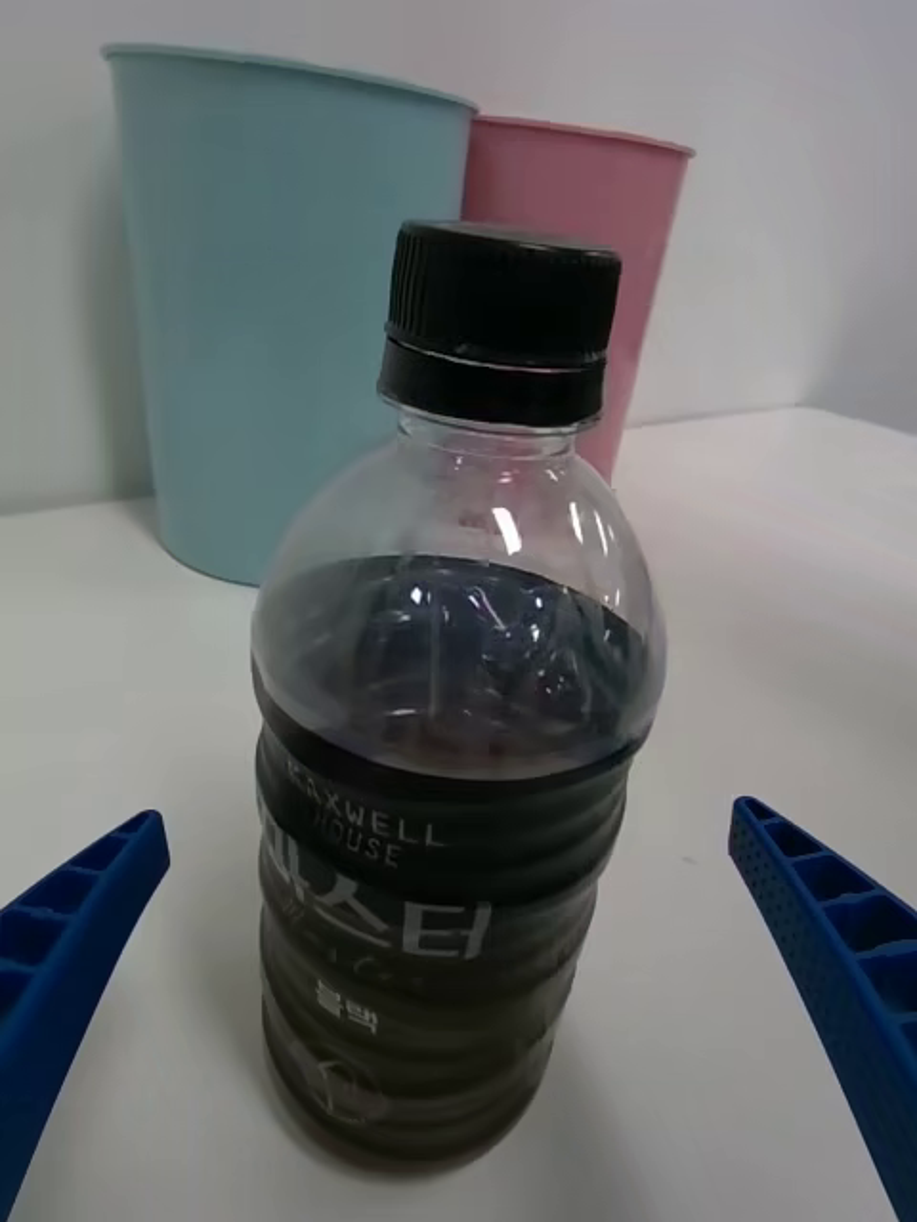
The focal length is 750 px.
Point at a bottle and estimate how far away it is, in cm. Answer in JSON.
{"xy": [457, 680], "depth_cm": 10.1}
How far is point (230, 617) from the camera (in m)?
0.356
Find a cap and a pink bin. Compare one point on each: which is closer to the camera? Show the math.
Cap: at (486, 325), depth: about 9.0 cm
Pink bin: at (631, 197), depth: about 39.7 cm
Compare the depths: 9.0 < 39.7
Closer to the camera: cap
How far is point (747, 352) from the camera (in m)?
0.782
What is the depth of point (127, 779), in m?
0.257
